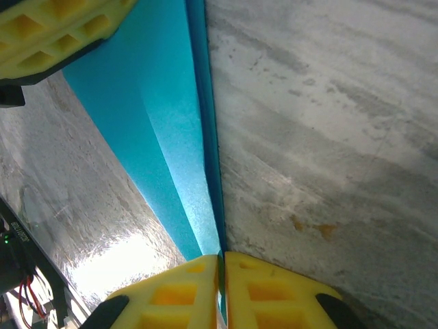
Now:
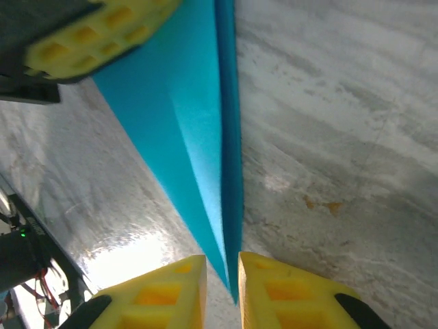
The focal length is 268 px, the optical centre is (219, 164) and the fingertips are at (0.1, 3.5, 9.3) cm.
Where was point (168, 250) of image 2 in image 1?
[148, 265]
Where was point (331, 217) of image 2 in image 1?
[323, 242]
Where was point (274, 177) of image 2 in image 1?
[257, 193]
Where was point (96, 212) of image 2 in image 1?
[76, 221]
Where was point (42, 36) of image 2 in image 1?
out of view
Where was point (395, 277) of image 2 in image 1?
[400, 316]
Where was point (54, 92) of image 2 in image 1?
[17, 94]
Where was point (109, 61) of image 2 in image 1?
[69, 57]
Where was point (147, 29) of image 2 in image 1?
[109, 19]
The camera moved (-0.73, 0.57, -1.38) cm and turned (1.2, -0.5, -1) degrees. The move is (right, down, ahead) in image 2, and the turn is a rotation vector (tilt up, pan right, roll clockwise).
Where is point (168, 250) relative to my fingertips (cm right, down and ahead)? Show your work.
In image 1: (148, 265)
Lens distortion: small
Corrected for the turn = (148, 265) rotated by (-1.2, 0.5, 1) degrees = (148, 270)
Shift in x = 148 - 168 = -20 px
Pixels from centre = 148 - 219 = -71 px
Depth = (focal length · move right - pixels from centre · move ahead) / shift = (268 · (-0.73) - (-71) · (-1.38)) / (-20) = (-195.64 - 97.98) / (-20) = -293.62 / (-20) = 14.7 cm
Right of the camera = (x - centre x) · depth / focal length = (168 - 219) · 14.7 / 268 = -2.8 cm
Down from the camera = (y - centre y) · depth / focal length = (250 - 164) · 14.7 / 268 = 4.7 cm
From the fingertips = (right, down, depth) - fingertips = (-2.8, 4.7, 14.7) - (0.1, 3.5, 9.3) = (-2.9, 1.2, 5.4) cm
Between the fingers? no
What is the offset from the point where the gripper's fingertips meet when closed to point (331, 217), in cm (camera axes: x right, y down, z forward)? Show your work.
In image 1: (323, 242)
Lens distortion: small
Corrected for the turn = (323, 242) rotated by (-1.2, 0.5, 1) degrees = (325, 250)
Shift in y = 250 - 217 = 33 px
Pixels from centre = 250 - 164 = 86 px
Depth = (focal length · move down - pixels from centre · move ahead) / shift = (268 · 0.57 - 86 · (-1.38)) / 33 = (152.76 - (-118.68)) / 33 = 271.44 / 33 = 8.2 cm
Right of the camera = (x - centre x) · depth / focal length = (331 - 219) · 8.2 / 268 = 3.4 cm
Down from the camera = (y - centre y) · depth / focal length = (217 - 164) · 8.2 / 268 = 1.6 cm
From the fingertips = (right, down, depth) - fingertips = (3.4, 1.6, 8.2) - (0.1, 3.5, 9.3) = (3.3, -1.9, -1.1) cm
Between the fingers? no
